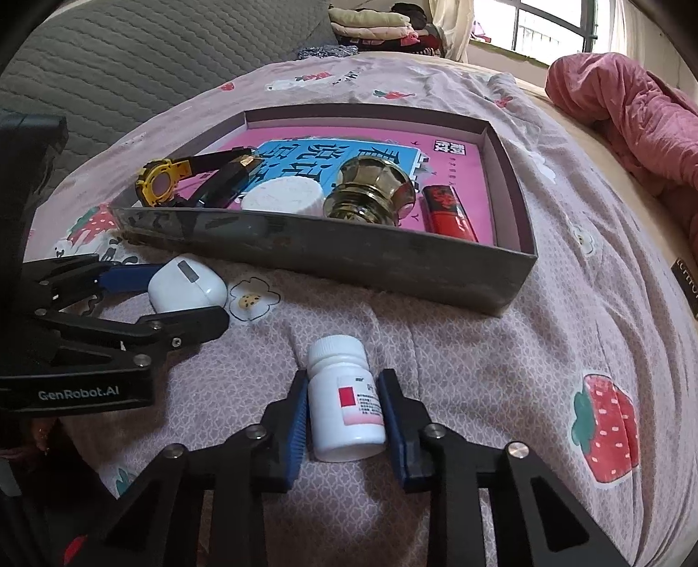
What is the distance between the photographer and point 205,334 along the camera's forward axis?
4.96 inches

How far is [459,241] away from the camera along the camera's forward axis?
4.01 inches

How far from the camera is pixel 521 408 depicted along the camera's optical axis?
9.4 centimetres

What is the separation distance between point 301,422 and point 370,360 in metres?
0.043

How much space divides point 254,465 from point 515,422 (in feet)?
0.337

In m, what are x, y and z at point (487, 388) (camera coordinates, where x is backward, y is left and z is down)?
(-0.105, -0.061, 0.045)

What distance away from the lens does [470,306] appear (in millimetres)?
126

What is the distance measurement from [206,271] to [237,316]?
36mm

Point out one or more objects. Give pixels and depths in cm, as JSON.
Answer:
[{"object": "small white plastic pill bottle", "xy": [345, 400], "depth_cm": 8.9}]

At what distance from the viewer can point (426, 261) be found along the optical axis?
115 millimetres

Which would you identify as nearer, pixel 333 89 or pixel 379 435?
pixel 379 435

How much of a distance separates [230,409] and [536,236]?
197 mm

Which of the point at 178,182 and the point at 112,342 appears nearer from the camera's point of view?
the point at 112,342

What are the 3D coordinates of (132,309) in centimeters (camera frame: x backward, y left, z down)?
(-14.3, 14.2, 1.4)

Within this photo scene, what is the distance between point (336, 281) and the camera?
0.479ft

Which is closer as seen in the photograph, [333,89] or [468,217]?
[468,217]

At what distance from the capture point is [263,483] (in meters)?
0.058

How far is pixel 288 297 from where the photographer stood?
0.144m
